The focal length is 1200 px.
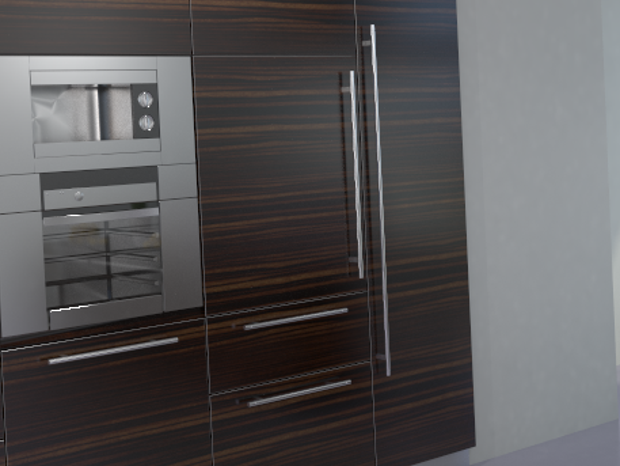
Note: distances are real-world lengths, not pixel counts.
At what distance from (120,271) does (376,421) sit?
1401 millimetres

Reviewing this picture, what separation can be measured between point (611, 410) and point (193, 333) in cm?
262

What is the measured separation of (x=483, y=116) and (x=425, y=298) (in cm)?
93

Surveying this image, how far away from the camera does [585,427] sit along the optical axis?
614 centimetres

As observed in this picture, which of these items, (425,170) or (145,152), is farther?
(425,170)

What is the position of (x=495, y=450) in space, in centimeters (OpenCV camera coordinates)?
(89, 103, 576)

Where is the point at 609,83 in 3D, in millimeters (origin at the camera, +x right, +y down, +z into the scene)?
(1905, -946, 7476)

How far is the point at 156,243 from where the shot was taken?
457cm

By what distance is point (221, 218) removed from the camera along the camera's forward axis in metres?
4.73

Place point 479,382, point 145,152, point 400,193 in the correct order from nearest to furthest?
point 145,152 < point 400,193 < point 479,382

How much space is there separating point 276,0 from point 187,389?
1561mm

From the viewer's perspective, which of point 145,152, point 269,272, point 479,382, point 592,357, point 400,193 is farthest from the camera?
point 592,357

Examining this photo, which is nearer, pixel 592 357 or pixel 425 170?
pixel 425 170

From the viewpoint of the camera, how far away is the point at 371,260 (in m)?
5.18

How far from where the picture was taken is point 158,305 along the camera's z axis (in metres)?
4.58

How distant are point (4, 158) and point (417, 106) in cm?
188

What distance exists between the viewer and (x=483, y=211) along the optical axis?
565cm

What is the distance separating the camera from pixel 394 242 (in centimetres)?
525

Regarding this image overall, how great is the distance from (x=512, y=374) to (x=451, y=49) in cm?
160

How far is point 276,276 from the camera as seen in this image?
16.0 ft

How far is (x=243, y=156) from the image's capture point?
477cm

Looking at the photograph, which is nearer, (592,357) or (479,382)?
(479,382)

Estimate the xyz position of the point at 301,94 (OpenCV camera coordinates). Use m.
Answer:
(-0.03, -0.57, 4.92)
